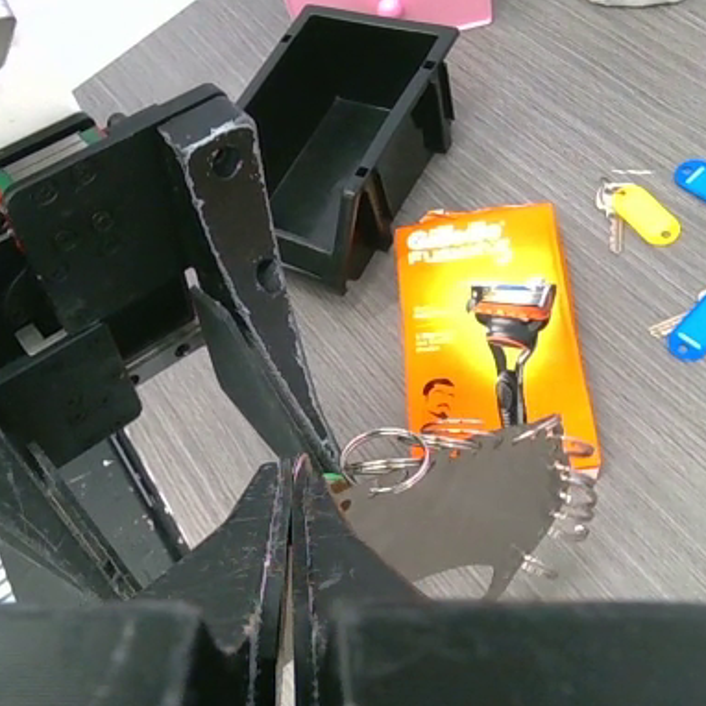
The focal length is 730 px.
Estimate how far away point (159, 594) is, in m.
0.083
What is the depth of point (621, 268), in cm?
44.0
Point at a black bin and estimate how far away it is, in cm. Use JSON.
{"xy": [348, 102], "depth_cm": 55.8}
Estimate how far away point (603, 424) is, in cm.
40.4
